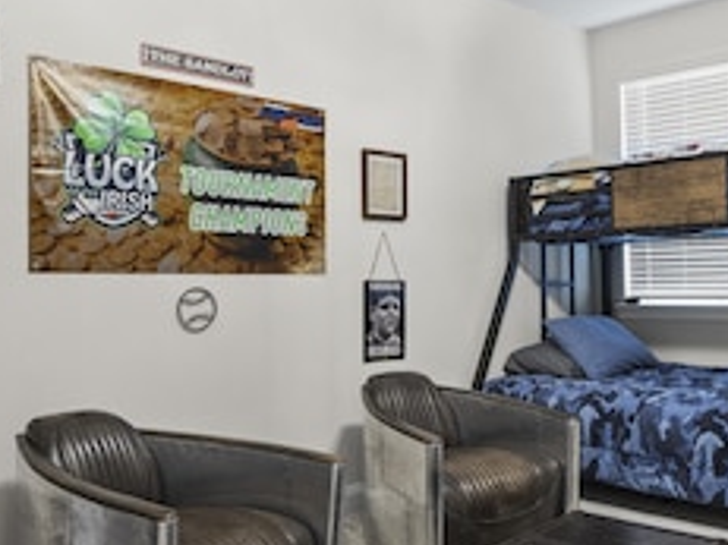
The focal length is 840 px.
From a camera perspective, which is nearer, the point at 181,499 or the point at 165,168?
the point at 181,499

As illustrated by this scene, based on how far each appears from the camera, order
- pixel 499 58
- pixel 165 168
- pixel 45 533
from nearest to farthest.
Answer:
pixel 45 533 → pixel 165 168 → pixel 499 58

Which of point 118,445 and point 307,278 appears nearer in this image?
point 118,445

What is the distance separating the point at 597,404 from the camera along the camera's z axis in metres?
3.66

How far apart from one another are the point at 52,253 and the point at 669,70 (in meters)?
3.50

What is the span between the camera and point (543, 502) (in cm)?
312

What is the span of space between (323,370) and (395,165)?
1033mm

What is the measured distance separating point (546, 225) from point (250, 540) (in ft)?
8.60

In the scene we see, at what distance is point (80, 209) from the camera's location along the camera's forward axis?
3038 millimetres

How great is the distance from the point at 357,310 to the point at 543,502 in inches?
48.4

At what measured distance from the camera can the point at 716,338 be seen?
4.48 m

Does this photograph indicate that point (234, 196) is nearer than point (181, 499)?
No

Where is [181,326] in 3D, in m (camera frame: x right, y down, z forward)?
(-0.67, 0.20, 3.28)

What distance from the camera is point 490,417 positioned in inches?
136

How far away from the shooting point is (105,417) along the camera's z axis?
2776 mm

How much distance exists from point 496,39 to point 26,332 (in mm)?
2852

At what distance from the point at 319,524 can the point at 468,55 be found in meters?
2.78

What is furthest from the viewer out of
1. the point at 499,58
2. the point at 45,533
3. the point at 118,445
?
the point at 499,58

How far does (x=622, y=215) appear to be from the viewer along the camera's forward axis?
3.99 metres

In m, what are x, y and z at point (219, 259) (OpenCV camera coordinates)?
(-0.54, -0.05, 3.39)

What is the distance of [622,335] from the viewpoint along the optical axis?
4.38 meters

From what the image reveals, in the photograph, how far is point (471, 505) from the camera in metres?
2.89

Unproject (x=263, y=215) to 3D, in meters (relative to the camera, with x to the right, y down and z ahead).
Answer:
(-0.39, -0.23, 3.51)
